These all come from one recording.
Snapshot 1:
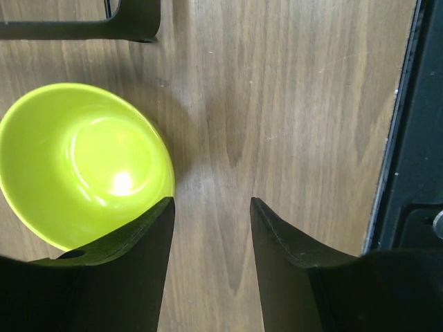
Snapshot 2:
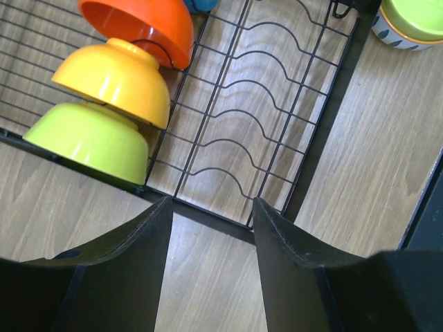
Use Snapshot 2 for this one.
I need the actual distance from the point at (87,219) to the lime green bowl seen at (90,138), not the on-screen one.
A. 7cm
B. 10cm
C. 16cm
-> C. 16cm
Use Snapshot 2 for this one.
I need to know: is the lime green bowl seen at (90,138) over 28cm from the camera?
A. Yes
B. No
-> B. No
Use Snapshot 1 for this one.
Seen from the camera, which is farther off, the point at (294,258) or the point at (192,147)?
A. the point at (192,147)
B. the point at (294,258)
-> A. the point at (192,147)
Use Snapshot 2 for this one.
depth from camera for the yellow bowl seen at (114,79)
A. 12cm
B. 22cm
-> B. 22cm
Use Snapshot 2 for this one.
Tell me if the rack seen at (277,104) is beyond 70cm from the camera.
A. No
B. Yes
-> A. No
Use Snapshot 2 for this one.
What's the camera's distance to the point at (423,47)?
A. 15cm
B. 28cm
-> B. 28cm
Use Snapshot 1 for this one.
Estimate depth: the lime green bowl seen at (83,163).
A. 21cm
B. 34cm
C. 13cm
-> A. 21cm
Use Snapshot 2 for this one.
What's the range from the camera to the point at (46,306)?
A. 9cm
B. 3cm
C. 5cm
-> C. 5cm
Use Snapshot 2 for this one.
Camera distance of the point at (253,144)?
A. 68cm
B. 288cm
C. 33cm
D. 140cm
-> C. 33cm
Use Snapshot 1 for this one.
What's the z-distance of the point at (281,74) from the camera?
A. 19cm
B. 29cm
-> A. 19cm
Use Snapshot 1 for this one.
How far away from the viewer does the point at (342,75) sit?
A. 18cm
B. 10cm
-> A. 18cm
